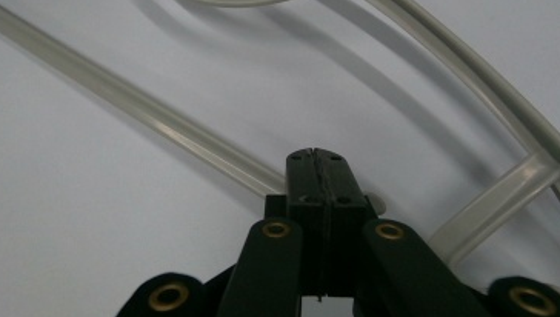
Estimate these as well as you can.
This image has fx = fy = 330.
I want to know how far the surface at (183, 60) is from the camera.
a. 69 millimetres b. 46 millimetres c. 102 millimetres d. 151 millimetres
d. 151 millimetres

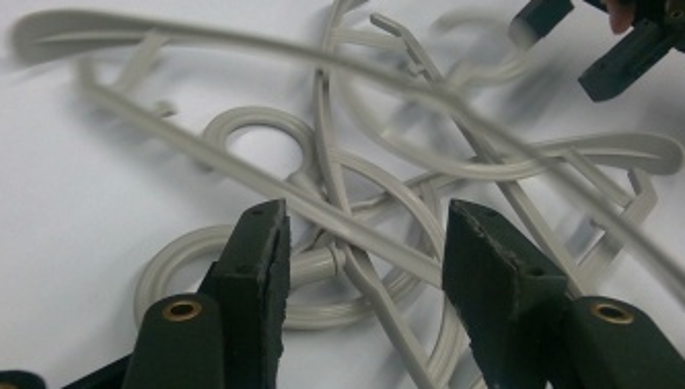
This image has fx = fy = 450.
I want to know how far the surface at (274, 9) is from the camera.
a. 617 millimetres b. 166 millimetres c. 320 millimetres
c. 320 millimetres

